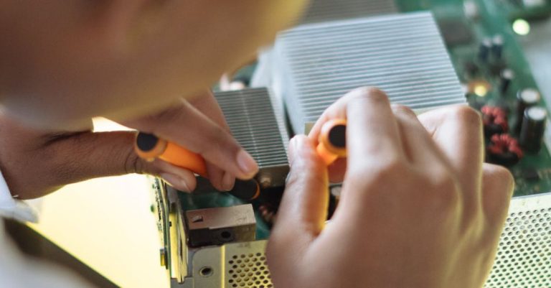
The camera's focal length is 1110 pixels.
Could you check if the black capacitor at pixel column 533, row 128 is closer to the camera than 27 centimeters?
no

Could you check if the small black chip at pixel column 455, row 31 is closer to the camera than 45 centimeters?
no

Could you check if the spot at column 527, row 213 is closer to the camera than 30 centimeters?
no

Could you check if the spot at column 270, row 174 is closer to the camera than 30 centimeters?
no

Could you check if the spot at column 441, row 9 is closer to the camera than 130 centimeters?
yes

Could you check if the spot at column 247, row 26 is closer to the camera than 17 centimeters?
no

